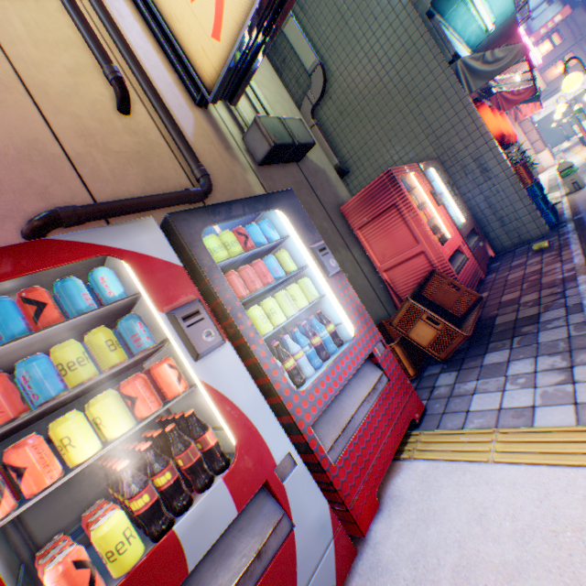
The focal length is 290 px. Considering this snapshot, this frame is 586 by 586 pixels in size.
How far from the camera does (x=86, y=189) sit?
2297 millimetres

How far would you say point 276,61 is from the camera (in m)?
6.59

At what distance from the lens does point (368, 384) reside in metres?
2.08

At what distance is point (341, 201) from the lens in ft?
15.2

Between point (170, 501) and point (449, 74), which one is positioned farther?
point (449, 74)

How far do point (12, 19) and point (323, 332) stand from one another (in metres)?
3.64

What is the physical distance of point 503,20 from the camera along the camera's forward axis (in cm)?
675

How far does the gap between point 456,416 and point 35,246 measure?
264 cm

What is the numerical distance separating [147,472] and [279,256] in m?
1.52

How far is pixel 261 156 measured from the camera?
359cm

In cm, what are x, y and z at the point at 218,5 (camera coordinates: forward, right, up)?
(266, -68, 261)

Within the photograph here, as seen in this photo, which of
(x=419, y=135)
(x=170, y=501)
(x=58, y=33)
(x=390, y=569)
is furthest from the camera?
(x=419, y=135)

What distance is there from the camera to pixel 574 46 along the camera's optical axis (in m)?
33.2

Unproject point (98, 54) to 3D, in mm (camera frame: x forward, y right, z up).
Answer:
(2609, -1733, 2124)

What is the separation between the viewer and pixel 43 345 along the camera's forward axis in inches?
52.6

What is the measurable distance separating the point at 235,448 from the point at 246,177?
2996mm

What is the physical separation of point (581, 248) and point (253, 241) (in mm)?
4021

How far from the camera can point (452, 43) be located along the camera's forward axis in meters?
5.17

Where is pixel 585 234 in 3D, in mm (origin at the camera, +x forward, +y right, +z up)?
(3863, 3857, 767)

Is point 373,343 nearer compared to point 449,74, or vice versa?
point 373,343

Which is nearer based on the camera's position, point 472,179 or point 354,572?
point 354,572

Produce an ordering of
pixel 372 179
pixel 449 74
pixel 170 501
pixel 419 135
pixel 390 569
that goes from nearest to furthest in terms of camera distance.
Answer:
pixel 170 501
pixel 390 569
pixel 449 74
pixel 419 135
pixel 372 179

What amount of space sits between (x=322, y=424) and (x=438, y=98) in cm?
581
